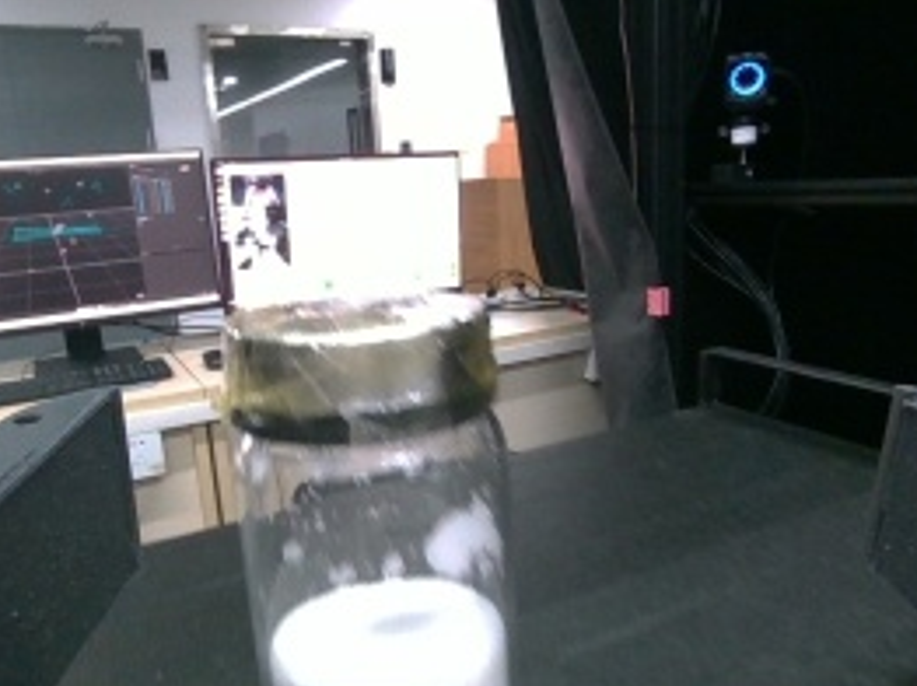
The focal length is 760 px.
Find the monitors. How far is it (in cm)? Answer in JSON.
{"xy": [337, 232], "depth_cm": 182.0}
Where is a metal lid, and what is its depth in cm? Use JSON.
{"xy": [362, 369], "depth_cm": 14.0}
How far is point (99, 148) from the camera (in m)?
3.631
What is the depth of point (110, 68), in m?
3.610
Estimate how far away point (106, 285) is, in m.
1.635
